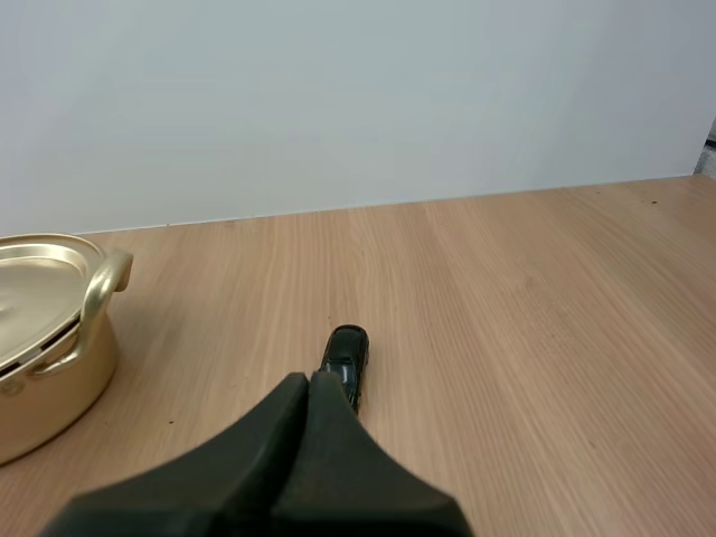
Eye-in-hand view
Input: Can you tell how far point (x=656, y=197) is from the camera?
Output: 46.3cm
Input: Measure point (x=644, y=286) to point (x=45, y=107), straight line.
Output: 55.8cm
Input: Quick one: point (x=45, y=107) nearer the lens than point (x=515, y=391)?
Output: no
Input: How distant is point (x=515, y=391) from point (x=275, y=303)?
Output: 19.3cm
